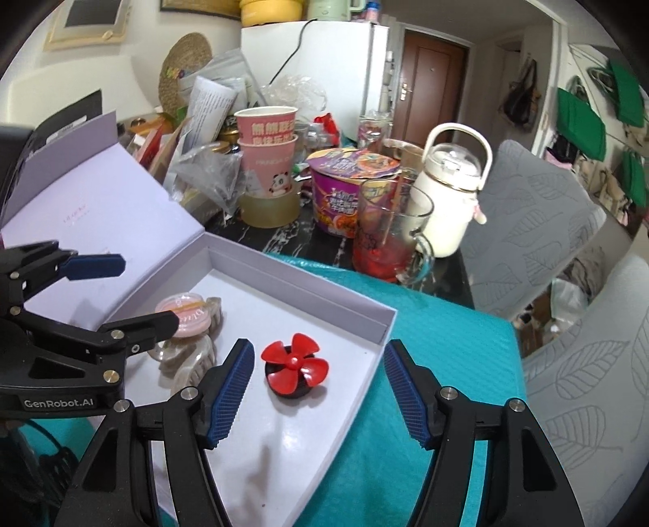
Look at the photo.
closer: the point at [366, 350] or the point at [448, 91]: the point at [366, 350]
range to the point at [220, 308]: 0.228 m
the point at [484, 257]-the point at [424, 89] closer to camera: the point at [484, 257]
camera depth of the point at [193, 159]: 0.239 m
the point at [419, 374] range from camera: 0.083 m
